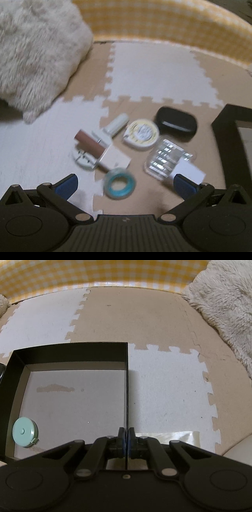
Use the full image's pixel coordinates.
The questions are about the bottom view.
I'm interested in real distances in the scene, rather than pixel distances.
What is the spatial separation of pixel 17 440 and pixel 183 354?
1.155 feet

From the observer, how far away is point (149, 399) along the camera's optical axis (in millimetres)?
236

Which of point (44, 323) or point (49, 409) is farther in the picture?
point (44, 323)

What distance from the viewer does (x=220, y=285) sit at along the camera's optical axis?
0.836 feet

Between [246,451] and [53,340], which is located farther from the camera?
[53,340]

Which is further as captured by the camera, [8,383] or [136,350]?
[136,350]

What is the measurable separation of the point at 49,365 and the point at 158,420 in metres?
0.210

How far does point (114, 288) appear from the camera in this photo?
0.411 meters

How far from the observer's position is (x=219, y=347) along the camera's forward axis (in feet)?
1.003

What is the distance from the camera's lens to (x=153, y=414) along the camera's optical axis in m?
0.225

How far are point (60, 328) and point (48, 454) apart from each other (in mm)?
327

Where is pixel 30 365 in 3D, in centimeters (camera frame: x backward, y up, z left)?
(-23.3, 4.1, 18.0)

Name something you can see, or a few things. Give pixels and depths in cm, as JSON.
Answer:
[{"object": "foam puzzle mat", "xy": [164, 323], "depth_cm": 32.8}, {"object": "mint tape measure", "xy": [24, 432], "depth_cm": 18.5}, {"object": "black box", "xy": [62, 352], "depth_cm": 21.1}]

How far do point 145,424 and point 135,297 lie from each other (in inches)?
14.48

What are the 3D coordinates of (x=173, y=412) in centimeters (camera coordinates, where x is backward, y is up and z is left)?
(-22.7, -4.4, -7.8)

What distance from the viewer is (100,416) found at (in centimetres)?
21.8

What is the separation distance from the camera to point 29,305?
38.2cm

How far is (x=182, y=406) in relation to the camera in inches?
9.18
